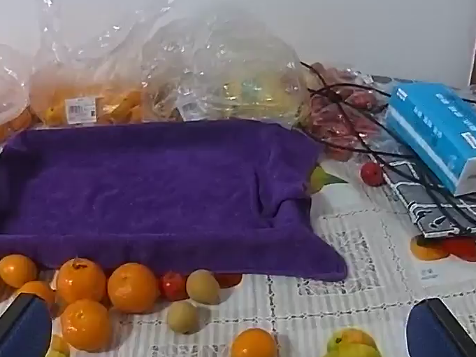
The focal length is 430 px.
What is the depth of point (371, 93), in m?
0.57
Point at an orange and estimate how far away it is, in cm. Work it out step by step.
Position in the image: (133, 287)
Edge pixels: (107, 288), (159, 288)
Size in the image = 159 - 107 = 52 px
Physical size ≈ 4.2 cm
Depth = focal length * physical size / size in the image = 430 * 4.2 / 52 = 34.7 cm
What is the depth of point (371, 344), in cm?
31.0
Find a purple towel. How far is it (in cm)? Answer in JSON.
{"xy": [195, 195], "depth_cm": 46.4}
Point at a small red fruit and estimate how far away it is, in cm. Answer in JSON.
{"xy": [172, 283], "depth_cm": 35.0}
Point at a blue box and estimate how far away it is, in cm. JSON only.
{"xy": [471, 157], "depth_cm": 39.6}
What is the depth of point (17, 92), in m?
0.49
